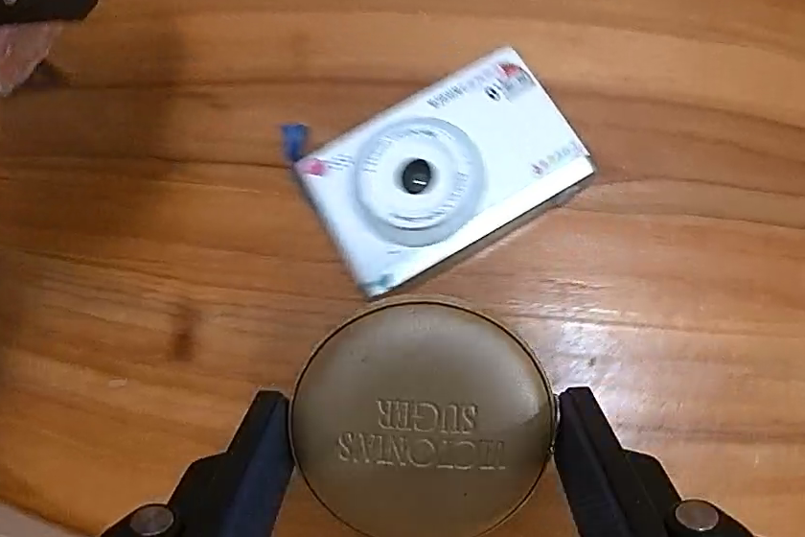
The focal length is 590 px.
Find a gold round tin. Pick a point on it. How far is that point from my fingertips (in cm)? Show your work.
Where the fingertips would meet: pixel (430, 413), depth ≈ 12.9 cm
Gold round tin: pixel (425, 413), depth ≈ 10.5 cm
Ahead = object depth - fingertip depth = 10.5 - 12.9 = -2.4 cm
Right of the fingertips ≈ -0.1 cm
Down from the fingertips ≈ -0.7 cm
Straight-line distance = sqrt(ahead^2 + right^2 + down^2) = sqrt((-2.4)^2 + (-0.1)^2 + (-0.7)^2) = 2.5 cm
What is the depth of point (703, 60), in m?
0.21
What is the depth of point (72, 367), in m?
0.21
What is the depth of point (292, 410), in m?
0.11
